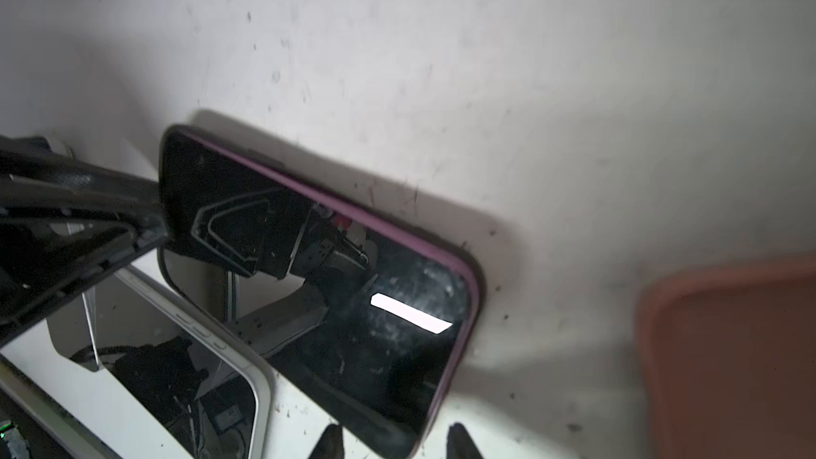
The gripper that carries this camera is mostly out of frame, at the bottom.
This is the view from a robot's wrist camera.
Operator: In this image, how far are the gripper's fingertips from the silver-rimmed phone @ (174, 370)?
Options: 14.6 centimeters | 93.6 centimeters | 50.4 centimeters | 27.1 centimeters
Robot: 14.6 centimeters
